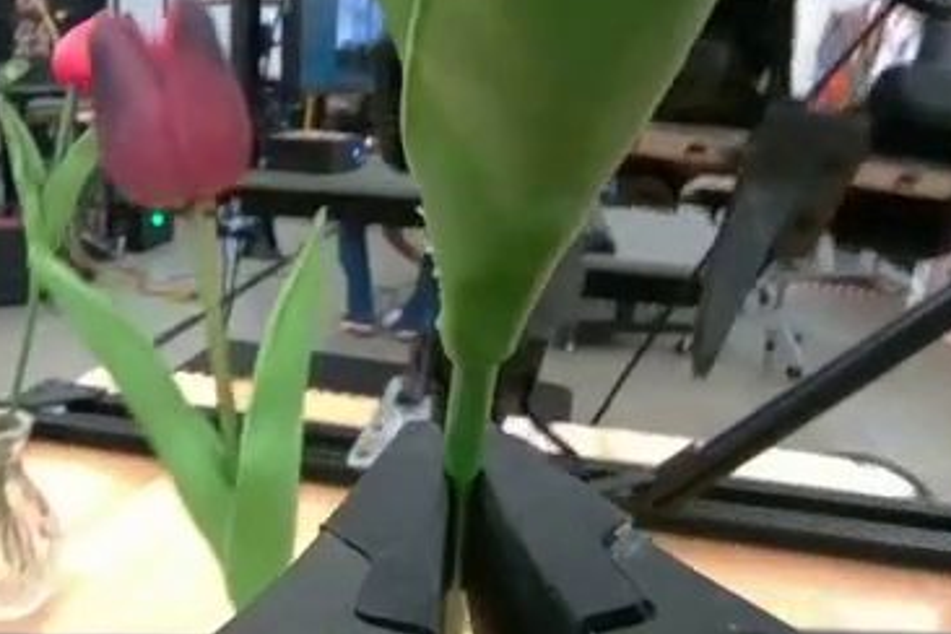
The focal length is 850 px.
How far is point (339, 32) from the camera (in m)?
1.259
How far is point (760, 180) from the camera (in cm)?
23.3
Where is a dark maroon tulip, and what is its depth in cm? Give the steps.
Position in the image: (172, 120)
Edges: (151, 43), (191, 204)
Apparent span = sqrt((191 - 151)**2 + (204 - 43)**2) = 166 px
True span ~ 3.7 cm
Distance = focal length * true span / apparent span = 850 * 3.7 / 166 = 18.9 cm
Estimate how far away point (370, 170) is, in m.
1.365
